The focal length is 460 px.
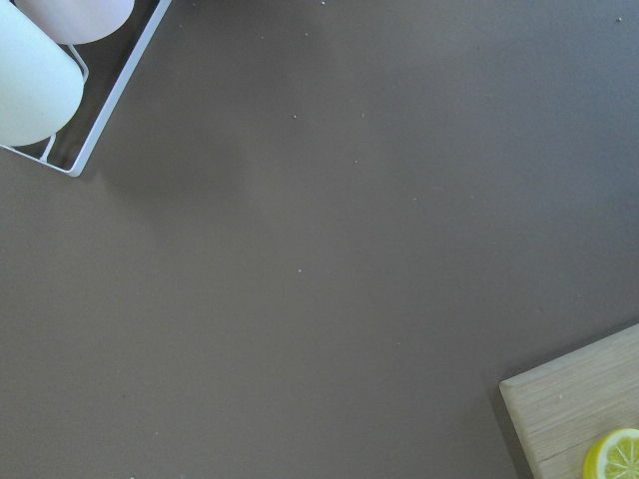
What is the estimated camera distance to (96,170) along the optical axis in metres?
0.379

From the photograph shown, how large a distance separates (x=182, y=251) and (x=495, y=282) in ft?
0.860

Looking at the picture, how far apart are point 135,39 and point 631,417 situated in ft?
1.683

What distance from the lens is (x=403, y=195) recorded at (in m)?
0.397

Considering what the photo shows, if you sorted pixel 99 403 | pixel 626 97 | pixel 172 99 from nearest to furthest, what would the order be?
pixel 99 403 → pixel 172 99 → pixel 626 97

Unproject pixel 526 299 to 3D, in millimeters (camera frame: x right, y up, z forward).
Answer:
(175, -49, 394)

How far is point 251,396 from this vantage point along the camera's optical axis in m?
0.365

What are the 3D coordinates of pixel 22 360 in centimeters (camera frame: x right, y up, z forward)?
(-22.8, -9.1, 35.5)

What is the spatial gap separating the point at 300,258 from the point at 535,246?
0.667 feet

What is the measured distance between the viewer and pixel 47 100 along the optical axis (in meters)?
0.278

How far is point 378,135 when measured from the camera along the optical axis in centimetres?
40.2

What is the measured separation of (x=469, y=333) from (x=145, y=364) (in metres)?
0.262

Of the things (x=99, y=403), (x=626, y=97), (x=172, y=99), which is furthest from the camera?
(x=626, y=97)

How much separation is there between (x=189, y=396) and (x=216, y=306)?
7.2cm

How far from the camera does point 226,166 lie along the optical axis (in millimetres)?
387

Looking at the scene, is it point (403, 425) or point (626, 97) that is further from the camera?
point (626, 97)

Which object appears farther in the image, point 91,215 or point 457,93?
point 457,93

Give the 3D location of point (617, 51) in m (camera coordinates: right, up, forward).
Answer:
(0.278, 0.178, 0.431)

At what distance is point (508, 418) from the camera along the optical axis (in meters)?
0.379

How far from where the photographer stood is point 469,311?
38.8 cm

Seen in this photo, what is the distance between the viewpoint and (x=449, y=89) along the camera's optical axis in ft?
1.353

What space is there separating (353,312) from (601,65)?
1.066 feet
